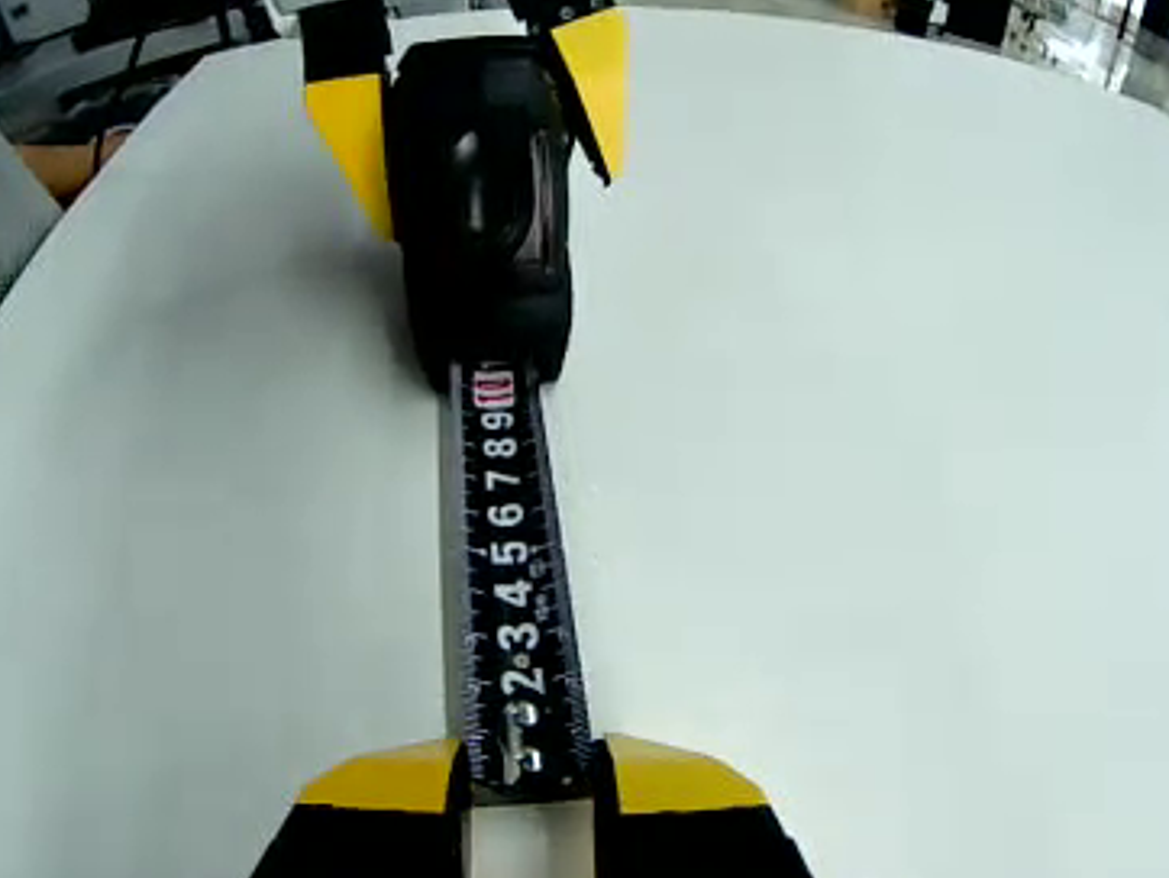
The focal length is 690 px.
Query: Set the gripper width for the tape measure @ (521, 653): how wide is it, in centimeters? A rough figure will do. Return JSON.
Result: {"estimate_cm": 2}
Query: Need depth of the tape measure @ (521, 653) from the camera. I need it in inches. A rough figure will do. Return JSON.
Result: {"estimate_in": 5}
